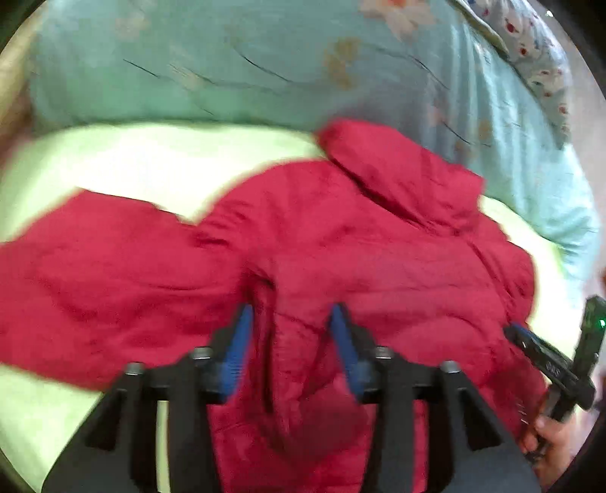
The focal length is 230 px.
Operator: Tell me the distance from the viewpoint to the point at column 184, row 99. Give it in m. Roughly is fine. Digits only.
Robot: 0.22
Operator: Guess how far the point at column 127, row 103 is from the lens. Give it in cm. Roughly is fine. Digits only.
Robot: 21
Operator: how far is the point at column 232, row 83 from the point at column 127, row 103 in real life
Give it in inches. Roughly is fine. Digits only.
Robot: 6
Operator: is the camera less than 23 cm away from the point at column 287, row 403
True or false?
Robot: True.
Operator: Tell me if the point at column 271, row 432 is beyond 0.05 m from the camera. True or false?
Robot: True.
